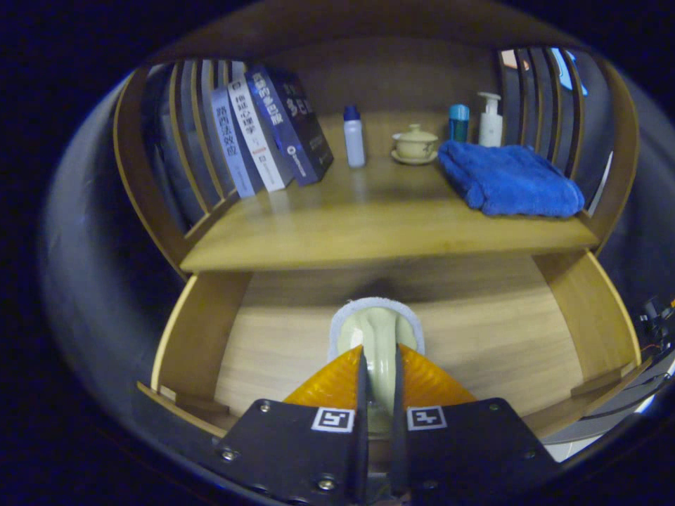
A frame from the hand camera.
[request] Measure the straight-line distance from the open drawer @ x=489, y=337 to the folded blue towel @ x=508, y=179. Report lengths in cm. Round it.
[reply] 22
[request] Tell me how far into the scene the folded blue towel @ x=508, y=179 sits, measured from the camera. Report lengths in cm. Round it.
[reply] 19
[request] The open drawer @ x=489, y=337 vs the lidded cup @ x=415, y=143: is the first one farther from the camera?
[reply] No
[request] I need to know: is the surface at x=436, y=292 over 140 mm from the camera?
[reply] Yes
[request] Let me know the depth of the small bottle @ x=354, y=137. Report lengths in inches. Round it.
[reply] 14
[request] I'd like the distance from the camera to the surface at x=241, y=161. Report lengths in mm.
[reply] 329
